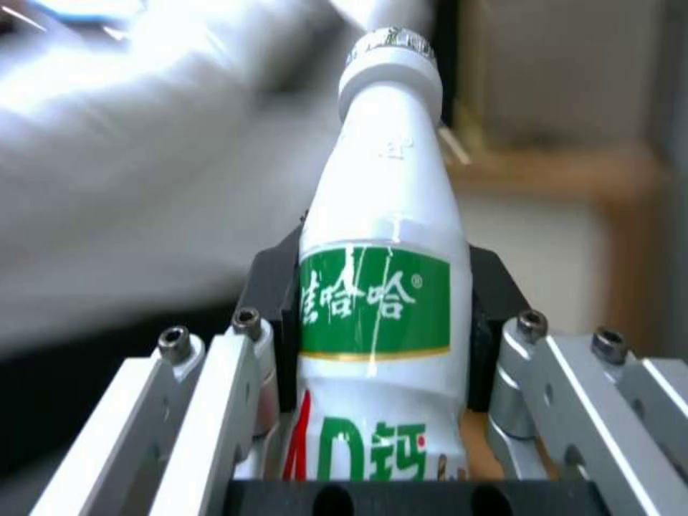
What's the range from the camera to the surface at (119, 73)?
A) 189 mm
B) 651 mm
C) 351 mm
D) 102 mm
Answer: C
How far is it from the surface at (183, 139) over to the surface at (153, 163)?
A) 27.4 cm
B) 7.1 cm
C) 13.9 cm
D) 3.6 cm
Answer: D
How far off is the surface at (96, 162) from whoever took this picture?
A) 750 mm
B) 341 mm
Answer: B
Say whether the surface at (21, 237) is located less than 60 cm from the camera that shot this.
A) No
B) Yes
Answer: B
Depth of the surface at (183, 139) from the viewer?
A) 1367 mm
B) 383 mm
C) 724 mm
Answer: B
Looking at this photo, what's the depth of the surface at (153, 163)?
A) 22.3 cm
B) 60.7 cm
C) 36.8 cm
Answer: C
